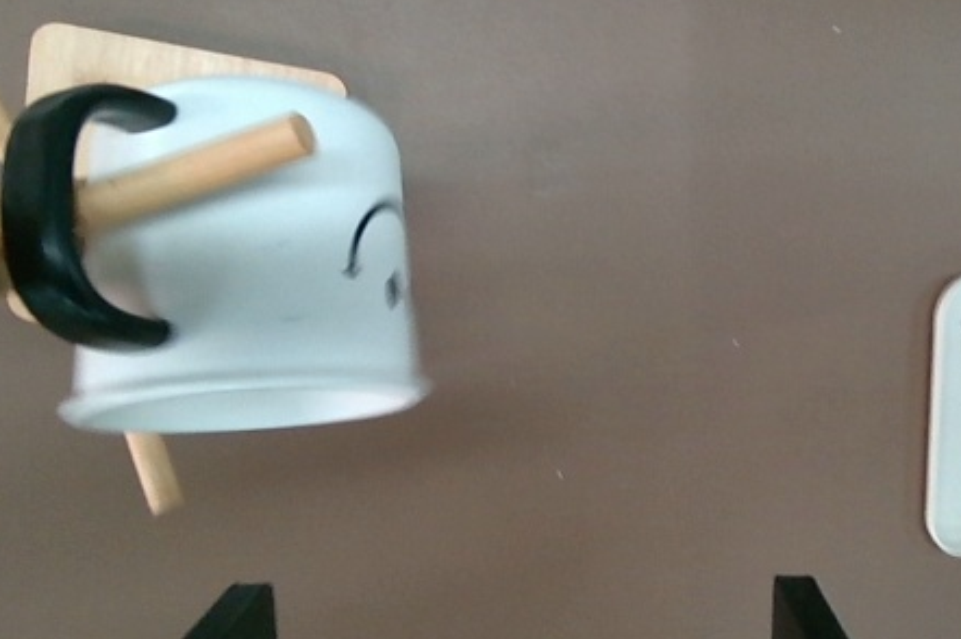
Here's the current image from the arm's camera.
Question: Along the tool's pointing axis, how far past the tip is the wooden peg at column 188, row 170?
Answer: 1.7 centimeters

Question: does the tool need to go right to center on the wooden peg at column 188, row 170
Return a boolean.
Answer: false

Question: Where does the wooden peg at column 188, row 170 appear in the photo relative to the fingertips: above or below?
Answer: above

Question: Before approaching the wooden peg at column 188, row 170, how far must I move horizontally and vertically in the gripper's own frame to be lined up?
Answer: left 7.2 centimeters, up 8.4 centimeters

